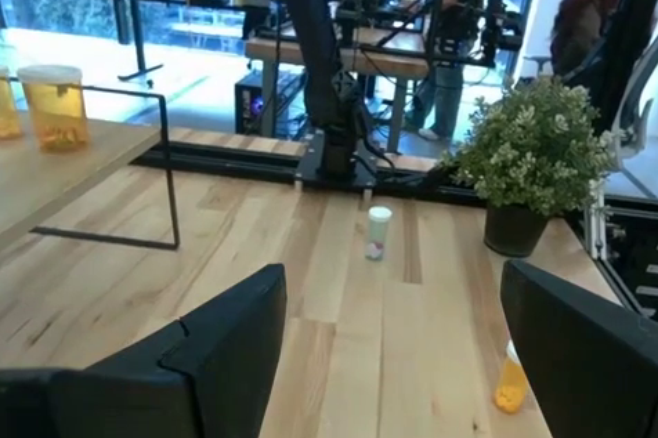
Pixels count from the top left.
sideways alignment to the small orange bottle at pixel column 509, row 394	Right by 11.7 cm
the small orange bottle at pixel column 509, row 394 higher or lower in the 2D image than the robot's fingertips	Lower
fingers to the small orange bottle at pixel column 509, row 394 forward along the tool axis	19.4 cm
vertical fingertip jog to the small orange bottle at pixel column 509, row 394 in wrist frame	Down by 21.5 cm
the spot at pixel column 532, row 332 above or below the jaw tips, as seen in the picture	Below
